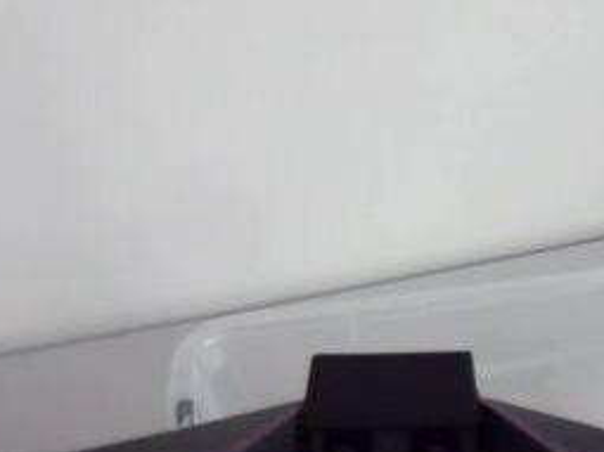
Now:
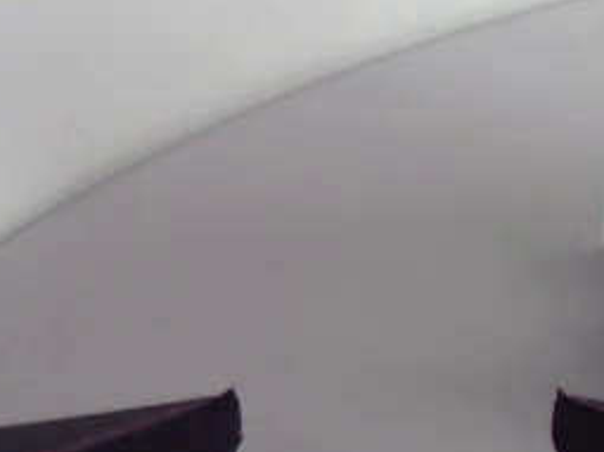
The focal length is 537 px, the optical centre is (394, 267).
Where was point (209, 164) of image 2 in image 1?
[12, 385]
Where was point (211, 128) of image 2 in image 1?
[28, 348]
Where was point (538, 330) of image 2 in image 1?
out of view
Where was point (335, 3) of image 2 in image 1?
[142, 261]
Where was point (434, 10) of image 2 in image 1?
[246, 277]
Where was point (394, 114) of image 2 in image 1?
[165, 386]
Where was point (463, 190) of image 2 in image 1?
out of view
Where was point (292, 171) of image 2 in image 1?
[64, 418]
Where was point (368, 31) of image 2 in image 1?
[175, 290]
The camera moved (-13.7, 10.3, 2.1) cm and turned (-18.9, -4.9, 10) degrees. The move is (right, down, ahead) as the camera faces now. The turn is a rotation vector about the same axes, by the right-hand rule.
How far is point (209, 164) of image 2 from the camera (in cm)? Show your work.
In image 1: (12, 385)
Lens distortion: too large to triangulate
Depth: about 38.9 cm
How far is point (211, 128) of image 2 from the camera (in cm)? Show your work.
In image 1: (28, 348)
Lens distortion: too large to triangulate
Depth: about 41.6 cm
